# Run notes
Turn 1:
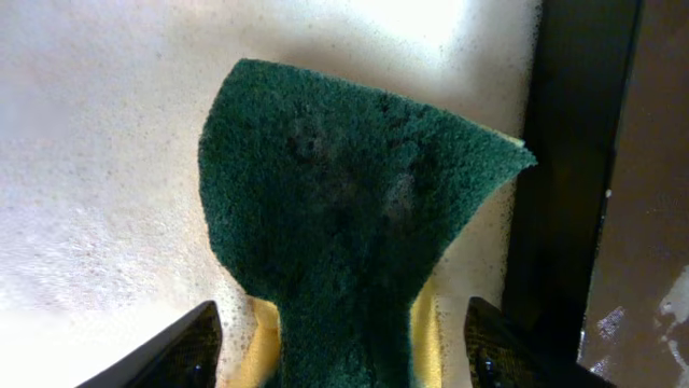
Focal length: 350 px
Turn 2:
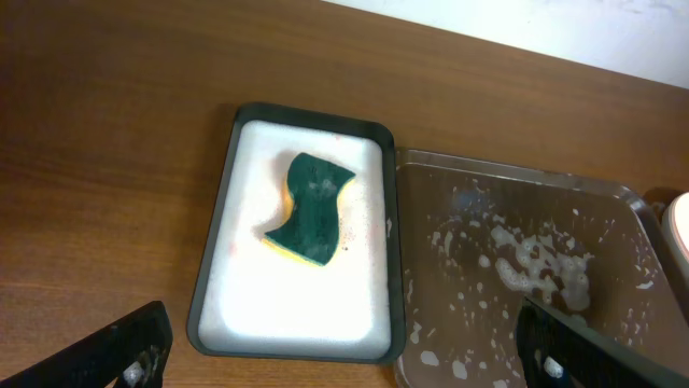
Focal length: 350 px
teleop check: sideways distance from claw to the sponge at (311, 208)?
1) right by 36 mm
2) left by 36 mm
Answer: 2
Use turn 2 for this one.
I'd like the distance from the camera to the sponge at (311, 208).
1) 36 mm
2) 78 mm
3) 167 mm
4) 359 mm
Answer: 4
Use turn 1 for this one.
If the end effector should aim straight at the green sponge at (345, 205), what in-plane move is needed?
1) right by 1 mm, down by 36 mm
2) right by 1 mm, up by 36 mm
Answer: 2
